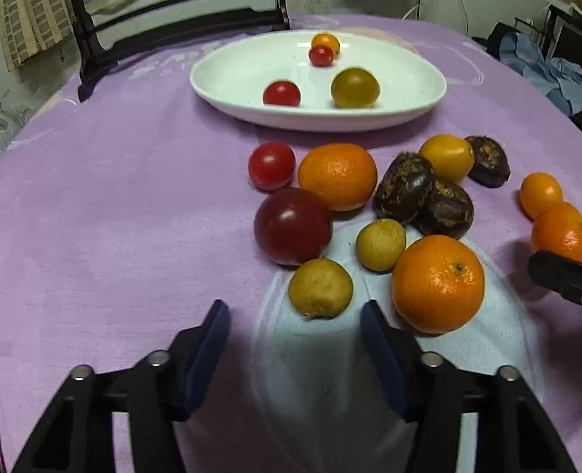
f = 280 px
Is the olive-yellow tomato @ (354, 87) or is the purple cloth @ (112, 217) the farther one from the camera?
The olive-yellow tomato.
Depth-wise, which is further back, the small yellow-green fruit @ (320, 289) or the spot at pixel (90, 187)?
The spot at pixel (90, 187).
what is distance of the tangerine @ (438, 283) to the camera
0.100 m.
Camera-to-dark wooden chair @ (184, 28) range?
0.342 m.
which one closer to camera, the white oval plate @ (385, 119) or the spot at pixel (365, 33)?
The white oval plate @ (385, 119).
